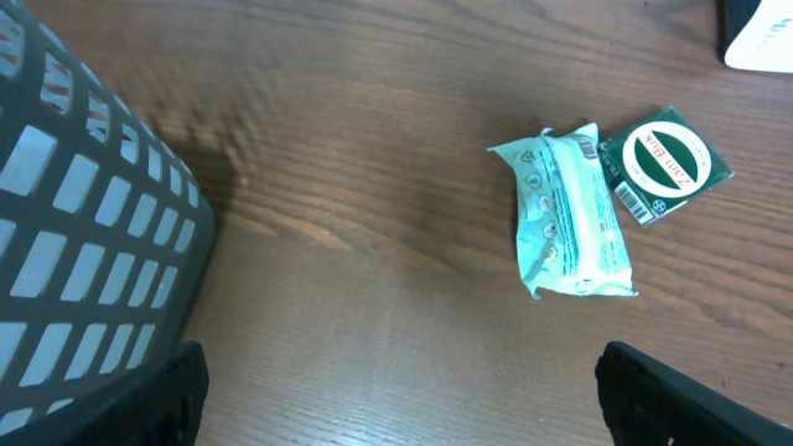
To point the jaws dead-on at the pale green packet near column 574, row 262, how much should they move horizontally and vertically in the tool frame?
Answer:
Right: 0.108 metres / down: 0.058 metres.
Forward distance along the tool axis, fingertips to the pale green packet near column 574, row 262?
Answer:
Around 0.142 metres.
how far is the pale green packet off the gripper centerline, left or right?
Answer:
Right: 0.108 metres.
